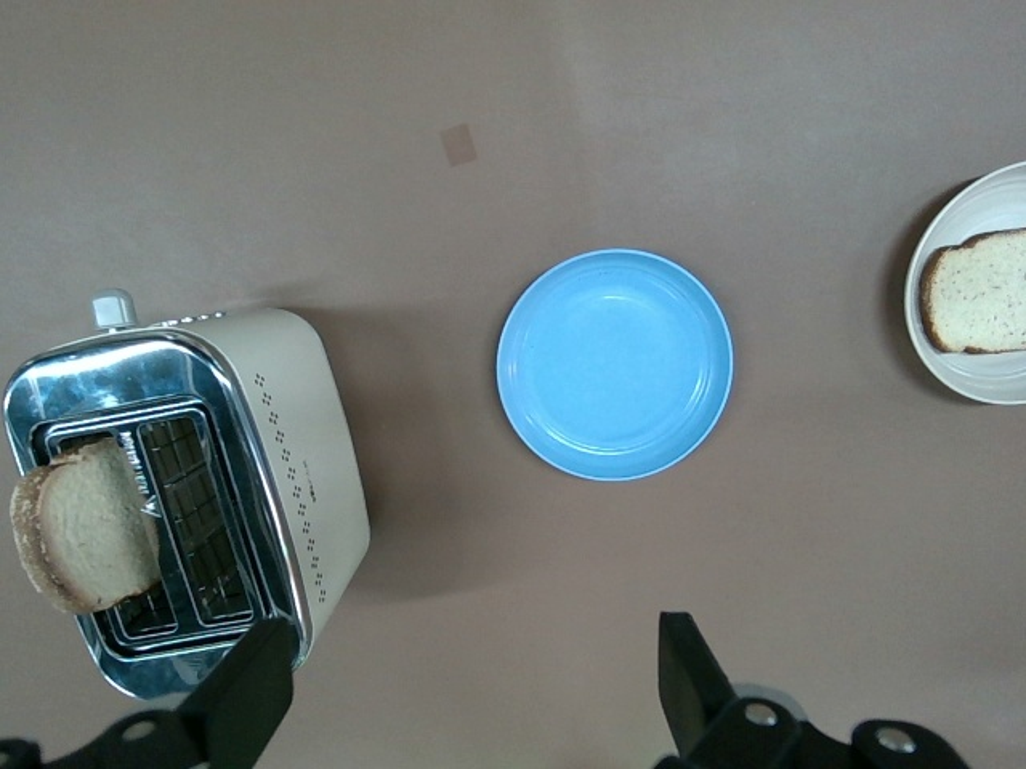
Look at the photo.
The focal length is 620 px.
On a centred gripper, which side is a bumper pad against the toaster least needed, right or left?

Right.

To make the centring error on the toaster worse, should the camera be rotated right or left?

Right.

